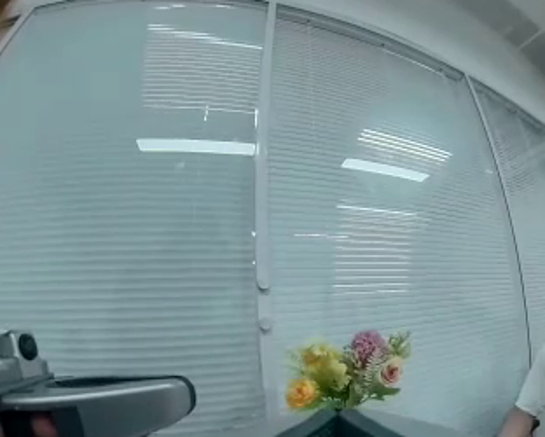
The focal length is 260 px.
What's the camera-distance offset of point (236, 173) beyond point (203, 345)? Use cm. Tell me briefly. 15.8cm behind.
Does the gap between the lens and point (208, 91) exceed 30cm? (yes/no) Yes
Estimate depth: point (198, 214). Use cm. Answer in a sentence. That's 67.2cm.
